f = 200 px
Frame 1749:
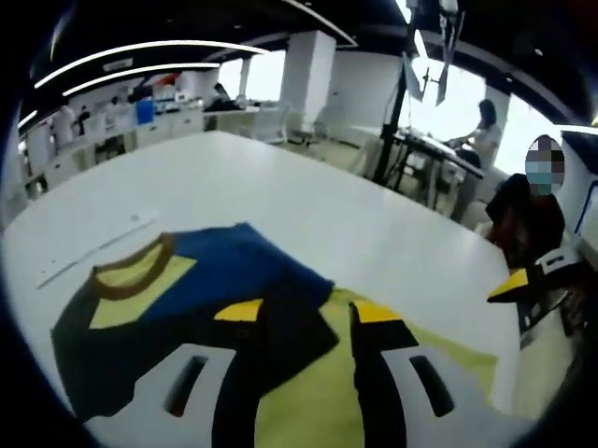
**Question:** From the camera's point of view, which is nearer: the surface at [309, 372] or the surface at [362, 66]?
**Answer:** the surface at [309, 372]

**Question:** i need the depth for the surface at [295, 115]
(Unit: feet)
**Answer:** approximately 9.6ft

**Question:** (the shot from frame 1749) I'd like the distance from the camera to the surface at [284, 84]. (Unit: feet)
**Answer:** approximately 11.4ft

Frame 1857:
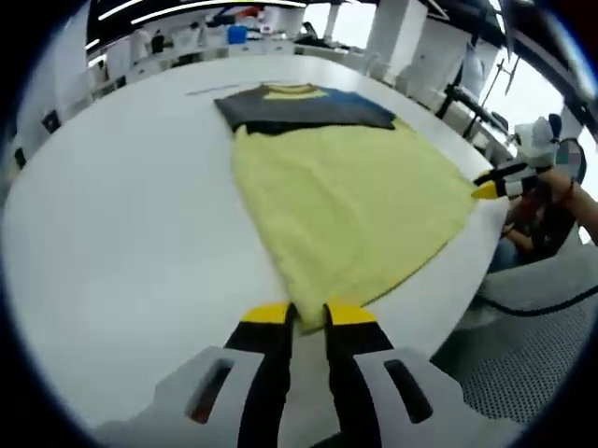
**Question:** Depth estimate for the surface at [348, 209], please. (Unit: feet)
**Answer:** approximately 0.6ft

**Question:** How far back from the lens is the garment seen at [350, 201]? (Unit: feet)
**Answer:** approximately 0.6ft

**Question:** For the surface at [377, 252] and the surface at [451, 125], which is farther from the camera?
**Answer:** the surface at [451, 125]

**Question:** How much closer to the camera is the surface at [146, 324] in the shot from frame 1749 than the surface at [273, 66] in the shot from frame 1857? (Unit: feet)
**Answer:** 1.3ft

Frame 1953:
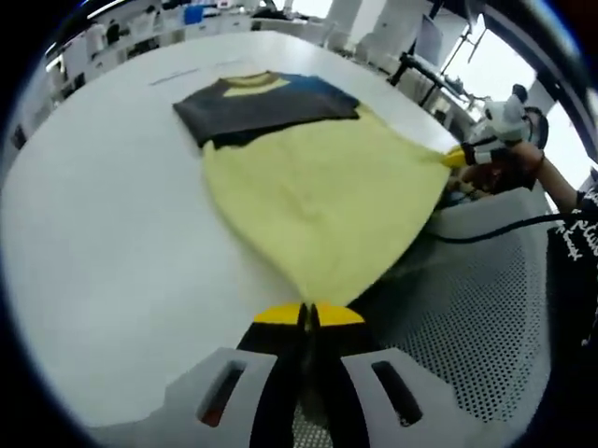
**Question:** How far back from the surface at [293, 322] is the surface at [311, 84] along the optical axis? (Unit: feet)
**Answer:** approximately 0.9ft

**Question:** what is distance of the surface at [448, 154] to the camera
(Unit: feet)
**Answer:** approximately 0.9ft

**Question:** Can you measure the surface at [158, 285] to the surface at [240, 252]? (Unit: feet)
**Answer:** approximately 0.3ft

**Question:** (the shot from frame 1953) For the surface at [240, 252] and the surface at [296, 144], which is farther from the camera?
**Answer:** the surface at [296, 144]

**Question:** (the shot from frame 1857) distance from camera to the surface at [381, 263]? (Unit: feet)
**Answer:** approximately 0.5ft

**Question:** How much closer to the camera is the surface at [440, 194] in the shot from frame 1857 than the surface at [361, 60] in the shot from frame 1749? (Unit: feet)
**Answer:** 9.5ft

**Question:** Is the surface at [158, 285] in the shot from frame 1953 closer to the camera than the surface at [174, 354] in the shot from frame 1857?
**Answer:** no

